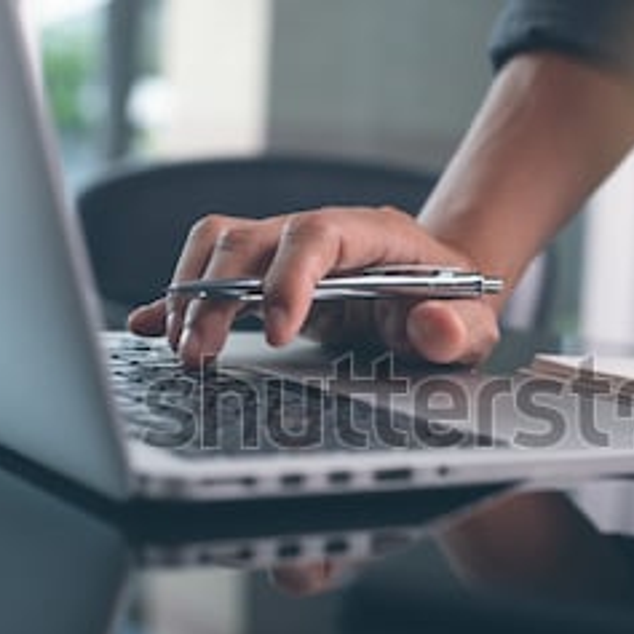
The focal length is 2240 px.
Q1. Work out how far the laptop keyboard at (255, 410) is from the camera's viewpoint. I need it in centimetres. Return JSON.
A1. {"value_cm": 88.2}

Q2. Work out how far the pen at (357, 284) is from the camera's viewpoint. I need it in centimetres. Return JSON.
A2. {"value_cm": 103.3}

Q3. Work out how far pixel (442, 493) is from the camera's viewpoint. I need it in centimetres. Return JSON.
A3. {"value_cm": 81.9}

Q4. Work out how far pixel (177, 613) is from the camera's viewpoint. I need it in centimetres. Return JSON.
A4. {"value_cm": 70.1}

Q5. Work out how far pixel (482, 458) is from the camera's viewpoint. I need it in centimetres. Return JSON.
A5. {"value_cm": 80.5}

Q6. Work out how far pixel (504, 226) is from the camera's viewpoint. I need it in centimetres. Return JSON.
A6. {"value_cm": 136.5}

